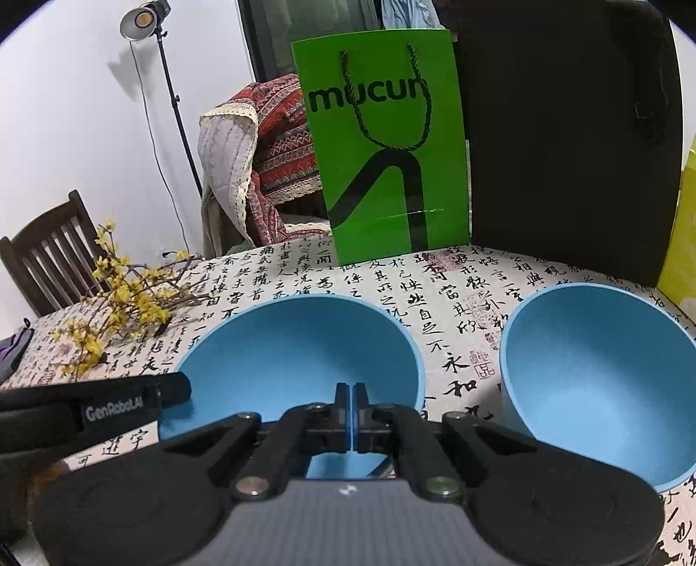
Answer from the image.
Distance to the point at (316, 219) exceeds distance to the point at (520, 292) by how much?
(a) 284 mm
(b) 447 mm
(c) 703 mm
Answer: (c) 703 mm
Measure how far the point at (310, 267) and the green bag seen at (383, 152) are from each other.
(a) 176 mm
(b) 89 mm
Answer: (a) 176 mm
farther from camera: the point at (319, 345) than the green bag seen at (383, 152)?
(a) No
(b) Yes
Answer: (a) No
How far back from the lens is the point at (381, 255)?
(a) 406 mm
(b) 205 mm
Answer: (a) 406 mm
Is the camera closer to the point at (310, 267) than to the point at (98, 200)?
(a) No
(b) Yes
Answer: (b) Yes
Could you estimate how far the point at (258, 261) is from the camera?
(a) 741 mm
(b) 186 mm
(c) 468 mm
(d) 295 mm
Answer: (c) 468 mm
